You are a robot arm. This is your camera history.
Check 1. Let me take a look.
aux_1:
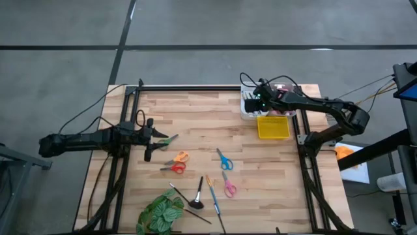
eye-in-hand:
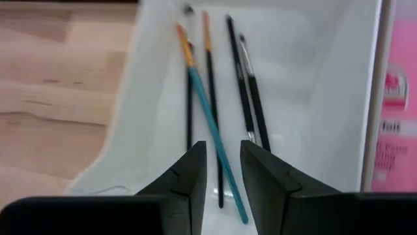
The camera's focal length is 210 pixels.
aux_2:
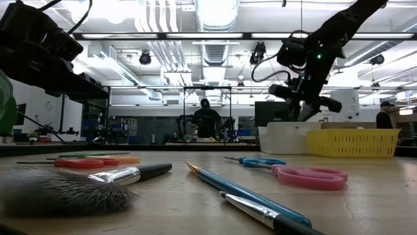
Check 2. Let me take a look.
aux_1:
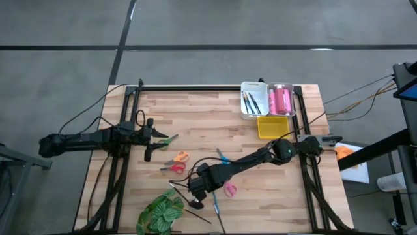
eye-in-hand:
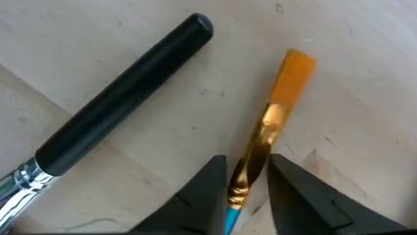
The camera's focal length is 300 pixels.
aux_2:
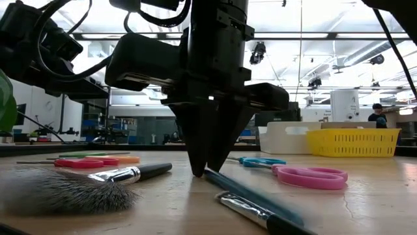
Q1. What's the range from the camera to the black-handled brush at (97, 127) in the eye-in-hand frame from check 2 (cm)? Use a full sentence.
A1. The black-handled brush at (97, 127) in the eye-in-hand frame from check 2 lies at roughly 10.6 cm from the camera.

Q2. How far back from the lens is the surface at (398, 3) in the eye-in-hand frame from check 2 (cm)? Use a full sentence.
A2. From the look of it, the surface at (398, 3) in the eye-in-hand frame from check 2 is 10.4 cm from the camera.

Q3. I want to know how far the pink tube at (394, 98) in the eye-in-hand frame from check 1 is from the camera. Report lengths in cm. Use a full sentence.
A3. In camera coordinates, the pink tube at (394, 98) in the eye-in-hand frame from check 1 has a depth of 12.2 cm.

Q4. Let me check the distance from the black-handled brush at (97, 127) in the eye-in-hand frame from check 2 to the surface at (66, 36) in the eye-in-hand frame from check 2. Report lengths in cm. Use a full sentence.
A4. The straight-line distance between the black-handled brush at (97, 127) in the eye-in-hand frame from check 2 and the surface at (66, 36) in the eye-in-hand frame from check 2 is 3.7 cm.

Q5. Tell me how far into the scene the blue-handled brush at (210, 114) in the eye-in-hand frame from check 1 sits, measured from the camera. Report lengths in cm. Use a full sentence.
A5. The distance from the camera to the blue-handled brush at (210, 114) in the eye-in-hand frame from check 1 comes out to 18.3 cm.

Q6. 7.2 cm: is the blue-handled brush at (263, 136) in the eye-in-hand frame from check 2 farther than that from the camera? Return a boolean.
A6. True

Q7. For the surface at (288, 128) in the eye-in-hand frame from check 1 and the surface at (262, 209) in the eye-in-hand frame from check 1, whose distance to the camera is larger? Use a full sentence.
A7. Comparing how far the surface at (288, 128) in the eye-in-hand frame from check 1 and the surface at (262, 209) in the eye-in-hand frame from check 1 are from the camera, the farther is the surface at (288, 128) in the eye-in-hand frame from check 1.

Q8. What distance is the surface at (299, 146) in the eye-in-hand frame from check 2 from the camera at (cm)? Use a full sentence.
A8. Looking through the camera, the surface at (299, 146) in the eye-in-hand frame from check 2 is about 12.2 cm away.

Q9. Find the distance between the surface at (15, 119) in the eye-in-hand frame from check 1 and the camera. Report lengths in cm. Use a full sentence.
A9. From where the picture was taken, the surface at (15, 119) in the eye-in-hand frame from check 1 is about 22.7 cm away.

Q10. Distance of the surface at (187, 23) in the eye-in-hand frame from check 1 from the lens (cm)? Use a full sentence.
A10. Seen from the camera, the surface at (187, 23) in the eye-in-hand frame from check 1 lies at a depth of 20.2 cm.

